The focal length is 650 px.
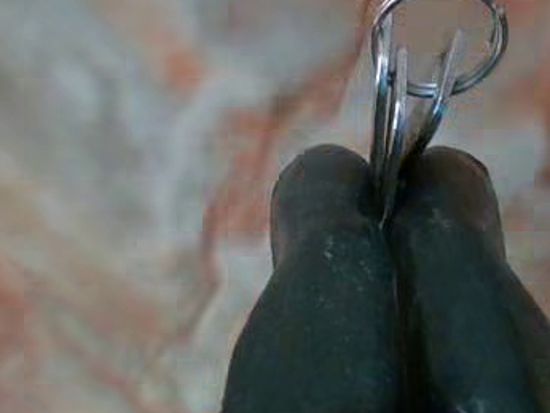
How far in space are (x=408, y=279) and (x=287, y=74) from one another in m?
0.15

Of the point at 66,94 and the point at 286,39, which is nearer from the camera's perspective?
the point at 286,39

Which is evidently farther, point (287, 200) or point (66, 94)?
point (66, 94)

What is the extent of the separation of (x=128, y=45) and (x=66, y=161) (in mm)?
89

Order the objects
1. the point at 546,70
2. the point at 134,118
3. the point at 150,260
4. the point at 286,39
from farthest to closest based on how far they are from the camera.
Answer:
the point at 150,260
the point at 134,118
the point at 286,39
the point at 546,70

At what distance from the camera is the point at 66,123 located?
294mm

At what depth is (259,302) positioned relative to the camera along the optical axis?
7.1cm

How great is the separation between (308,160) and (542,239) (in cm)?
13.5

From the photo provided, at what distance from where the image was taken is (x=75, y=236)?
0.35 meters

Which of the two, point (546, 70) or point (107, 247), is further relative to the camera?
point (107, 247)

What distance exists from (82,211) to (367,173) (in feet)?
0.86

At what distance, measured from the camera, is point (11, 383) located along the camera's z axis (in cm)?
54.8

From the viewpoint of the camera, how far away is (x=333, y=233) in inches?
2.87

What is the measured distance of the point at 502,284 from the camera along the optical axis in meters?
0.06

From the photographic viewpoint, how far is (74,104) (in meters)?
0.28

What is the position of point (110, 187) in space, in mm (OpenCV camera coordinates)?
(-75, -9, 306)

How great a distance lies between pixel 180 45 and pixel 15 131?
12.7 centimetres

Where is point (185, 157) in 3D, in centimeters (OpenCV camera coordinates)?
(-3.6, -2.0, 26.6)

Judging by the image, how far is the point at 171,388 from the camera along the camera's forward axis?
1.324 feet

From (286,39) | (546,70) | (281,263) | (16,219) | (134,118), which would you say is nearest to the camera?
(281,263)

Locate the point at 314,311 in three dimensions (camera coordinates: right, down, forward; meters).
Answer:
(0.004, 0.010, 0.063)

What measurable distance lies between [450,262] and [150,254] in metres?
0.27

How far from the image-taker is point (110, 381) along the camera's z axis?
44.3 centimetres
